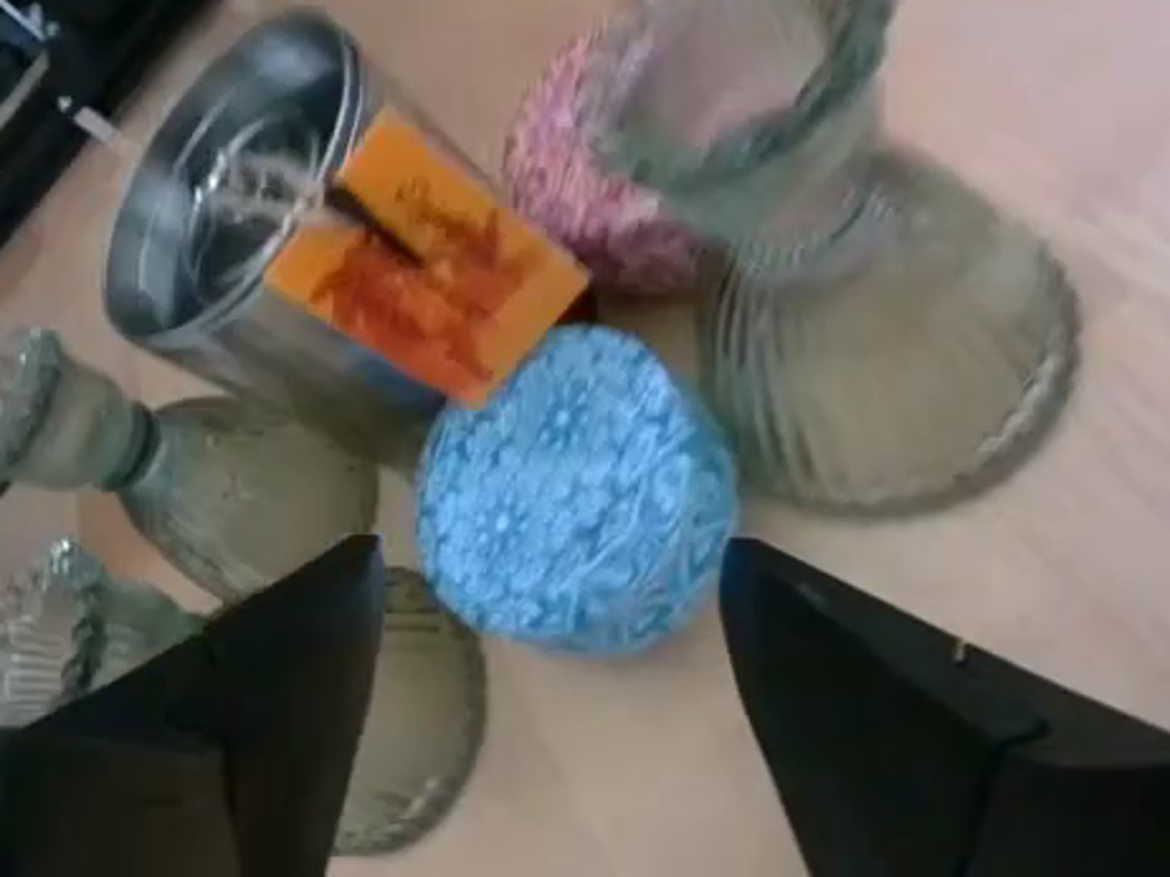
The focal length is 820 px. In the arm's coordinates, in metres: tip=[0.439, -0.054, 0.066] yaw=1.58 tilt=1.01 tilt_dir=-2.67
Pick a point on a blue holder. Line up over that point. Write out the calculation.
Blue holder: at (573, 482)
Going straight down, the gripper lands at: (742, 671)
Error right in the picture ~ -0.013 m
Error up in the picture ~ 0.029 m
Picture right, in the arm's axes = (cos(yaw), sin(yaw)) = (cos(1.58), sin(1.58)) = (-0.009, 1.000)
Picture up, in the arm's axes = (-sin(yaw), cos(yaw)) = (-1.000, -0.009)
Move = error right * picture right + error up * picture up = -0.013 * (-0.009, 1.000) + 0.029 * (-1.000, -0.009) = (-0.029, -0.013) m
New position = tip + move = (0.439, -0.054) + (-0.029, -0.013) = (0.410, -0.067) m
Length of the move = sqrt((-0.029)**2 + (-0.013)**2) = 0.032 m
Already lined up (within 0.02 m)? 0.032 >= 0.02, so no
